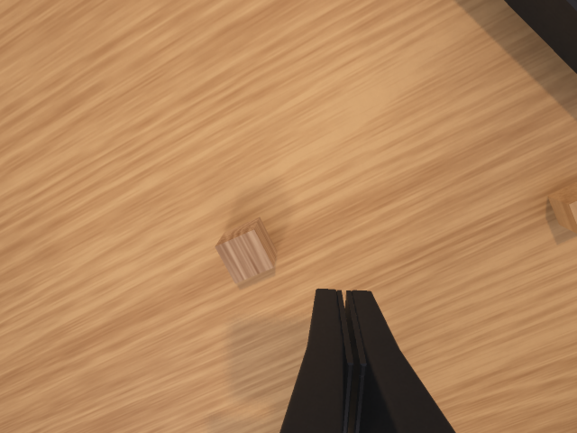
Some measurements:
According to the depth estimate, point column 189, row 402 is 27.8 cm from the camera.
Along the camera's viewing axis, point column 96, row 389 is 27.9 cm out.
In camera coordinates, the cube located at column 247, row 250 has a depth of 21.7 cm.
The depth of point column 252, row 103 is 21.9 cm.
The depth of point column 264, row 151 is 22.6 cm.
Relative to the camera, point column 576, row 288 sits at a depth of 23.9 cm.
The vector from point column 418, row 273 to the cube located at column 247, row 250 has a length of 10.6 cm.
